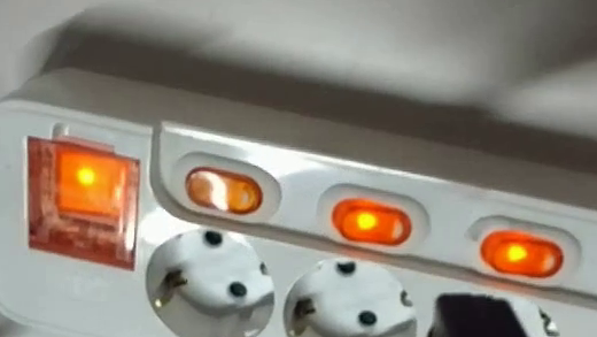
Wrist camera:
Estimate the distance that separates the point at (393,327) and the main switch @ (90,191).
[1] 0.098 m [2] 0.184 m
[1] 0.098 m
Estimate the distance that separates the point at (64,77) and the point at (155,6).
[1] 0.071 m [2] 0.017 m [3] 0.034 m [4] 0.147 m
[3] 0.034 m
Estimate the distance that separates the point at (590,196) and the point at (293,220).
[1] 0.178 m [2] 0.038 m [3] 0.386 m [4] 0.082 m
[4] 0.082 m
Estimate the distance that separates the point at (214,94) and the point at (417,85).
[1] 0.039 m [2] 0.102 m [3] 0.063 m [4] 0.166 m
[3] 0.063 m
Tell me how far into the scene the main switch @ (90,191) sits, measured from the camera.
[1] 0.241 m [2] 0.483 m
[1] 0.241 m
distance from camera to the point at (155,6)?
[1] 0.260 m [2] 0.174 m
[1] 0.260 m
